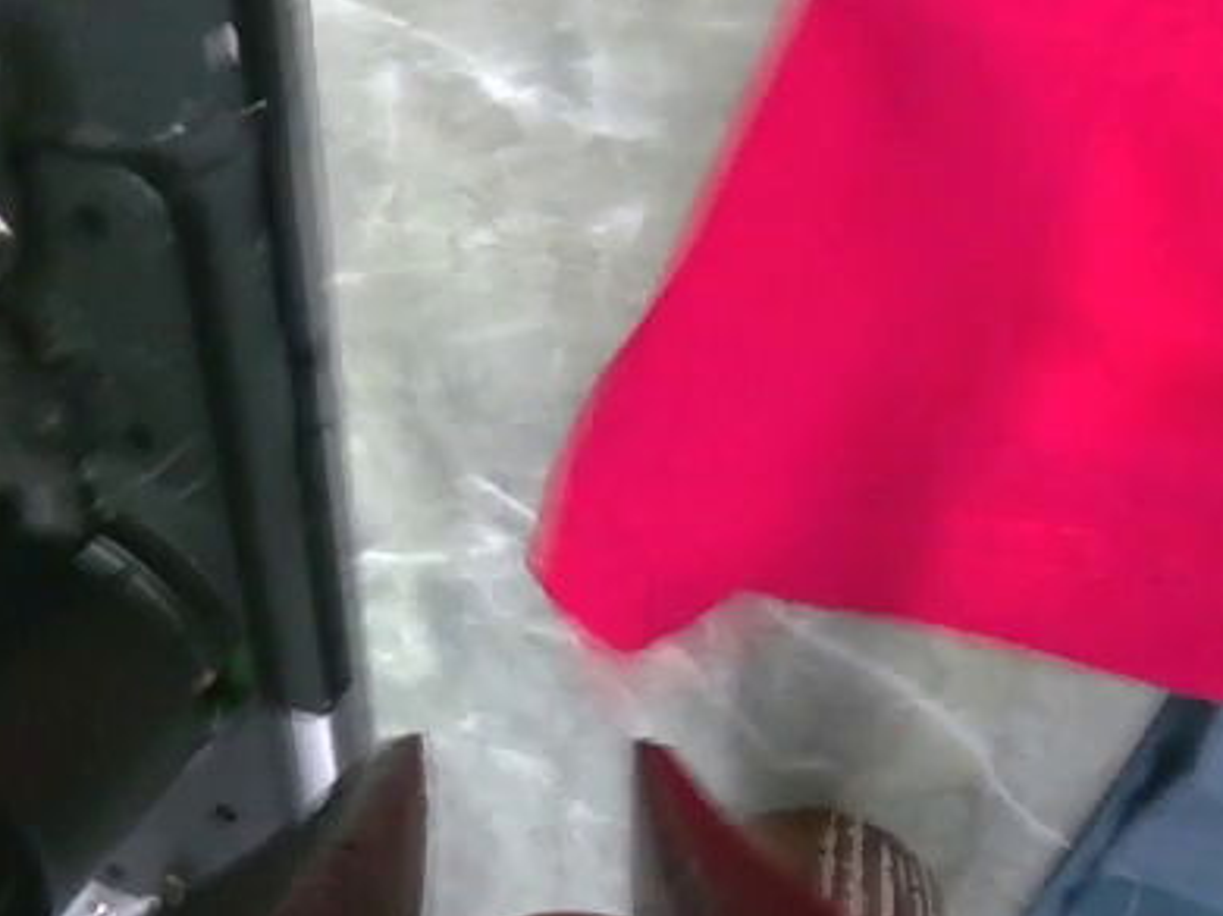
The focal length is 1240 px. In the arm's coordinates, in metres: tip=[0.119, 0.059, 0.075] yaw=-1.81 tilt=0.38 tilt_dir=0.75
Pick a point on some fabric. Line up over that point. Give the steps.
Fabric: pixel (1095, 324)
Going straight down, the gripper lands at: (669, 492)
Error right in the image ≈ 0.056 m
Error up in the image ≈ 0.039 m
Image right, in the arm's axes = (cos(yaw), sin(yaw)) = (cos(-1.81), sin(-1.81)) = (-0.237, -0.972)
Image up, in the arm's axes = (-sin(yaw), cos(yaw)) = (0.972, -0.237)
Move = error right · image right + error up · image up = 0.056 · (-0.237, -0.972) + 0.039 · (0.972, -0.237) = (0.025, -0.064) m
Goal = tip + move = (0.119, 0.059) + (0.025, -0.064) = (0.144, -0.005) m
Distance to move = √(0.025² + (-0.064)²) = 0.069 m
Lined up to begin with (within 0.02 m)? 0.069 ≥ 0.02, so no
